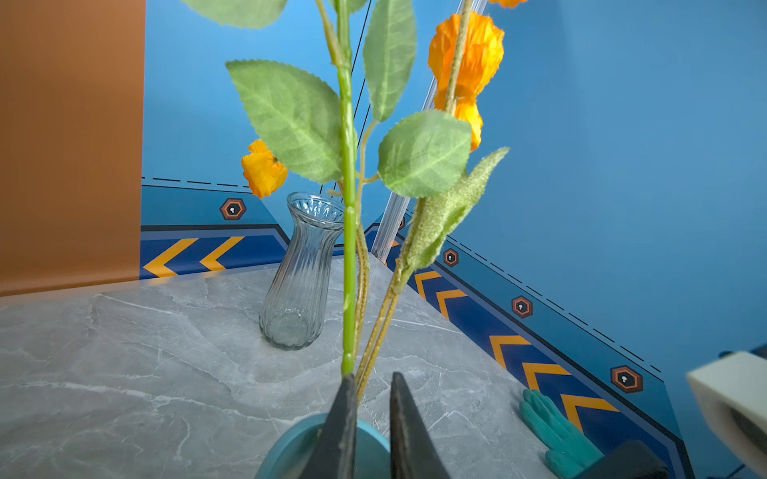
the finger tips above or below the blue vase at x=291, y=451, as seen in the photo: above
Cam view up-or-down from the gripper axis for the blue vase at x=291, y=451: down
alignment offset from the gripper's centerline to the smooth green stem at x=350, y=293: left by 0.9 centimeters, up by 1.7 centimeters
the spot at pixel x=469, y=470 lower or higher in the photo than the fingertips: lower
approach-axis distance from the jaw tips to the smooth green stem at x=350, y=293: 2.8 centimeters
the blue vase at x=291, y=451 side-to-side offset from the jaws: left by 3.4 centimeters
